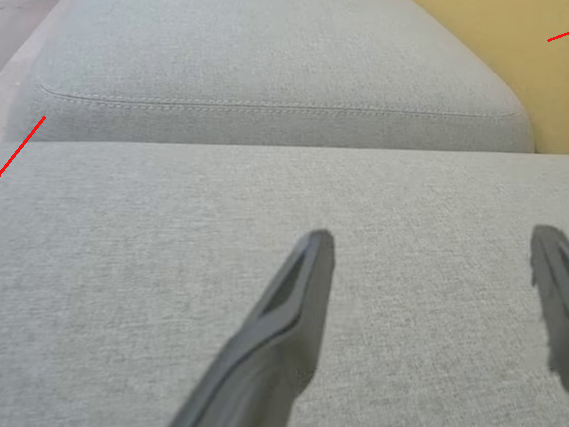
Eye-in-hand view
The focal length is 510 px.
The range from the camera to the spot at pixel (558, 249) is 83 mm.
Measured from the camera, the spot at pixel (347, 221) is 275 mm away.
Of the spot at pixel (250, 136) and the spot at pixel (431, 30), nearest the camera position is the spot at pixel (250, 136).
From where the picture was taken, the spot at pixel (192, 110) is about 502 mm away.
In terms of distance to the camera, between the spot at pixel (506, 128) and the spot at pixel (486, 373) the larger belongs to the spot at pixel (506, 128).
